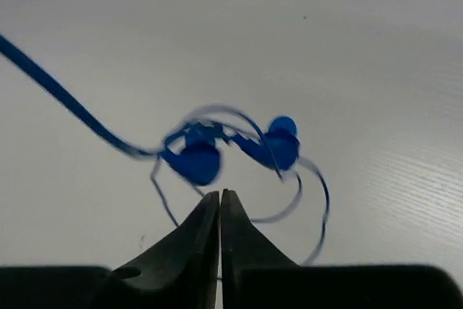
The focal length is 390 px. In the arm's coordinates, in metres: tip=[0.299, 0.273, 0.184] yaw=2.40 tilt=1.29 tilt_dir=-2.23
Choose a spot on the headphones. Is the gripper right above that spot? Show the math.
Headphones: at (274, 148)
Spot straight below the gripper: (289, 254)
Error right in the picture ≈ -0.006 m
Error up in the picture ≈ 0.083 m
Picture right, in the arm's axes = (cos(yaw), sin(yaw)) = (cos(2.40), sin(2.40)) = (-0.737, 0.675)
Picture up, in the arm's axes = (-sin(yaw), cos(yaw)) = (-0.675, -0.737)
Move = error right * picture right + error up * picture up = -0.006 * (-0.737, 0.675) + 0.083 * (-0.675, -0.737) = (-0.052, -0.065) m
Goal = tip + move = (0.299, 0.273) + (-0.052, -0.065) = (0.247, 0.208) m
Distance to move = sqrt((-0.052)^2 + (-0.065)^2) = 0.083 m
Lined up (within 0.02 m)? 0.083 >= 0.02, so no
